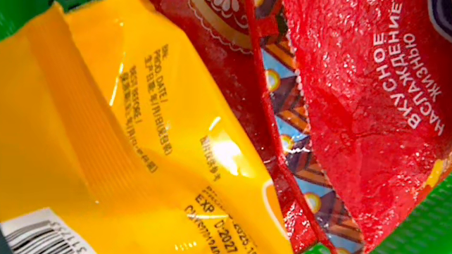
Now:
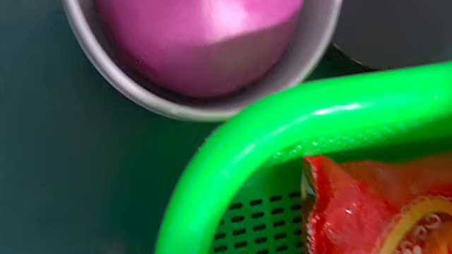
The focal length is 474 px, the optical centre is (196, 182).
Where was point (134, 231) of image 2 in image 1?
out of view
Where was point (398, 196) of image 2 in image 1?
out of view
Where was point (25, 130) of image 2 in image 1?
out of view
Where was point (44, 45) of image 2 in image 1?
out of view
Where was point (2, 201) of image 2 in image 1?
out of view
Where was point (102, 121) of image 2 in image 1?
out of view
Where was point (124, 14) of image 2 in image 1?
out of view
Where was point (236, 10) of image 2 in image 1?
out of view
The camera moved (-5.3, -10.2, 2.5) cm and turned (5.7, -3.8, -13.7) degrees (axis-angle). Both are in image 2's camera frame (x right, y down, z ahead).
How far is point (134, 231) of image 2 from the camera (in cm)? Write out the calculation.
In image 1: out of view, so can't triangulate
Estimated depth: about 24.1 cm
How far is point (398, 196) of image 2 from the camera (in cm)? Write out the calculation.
In image 1: out of view, so can't triangulate
Estimated depth: about 23.1 cm
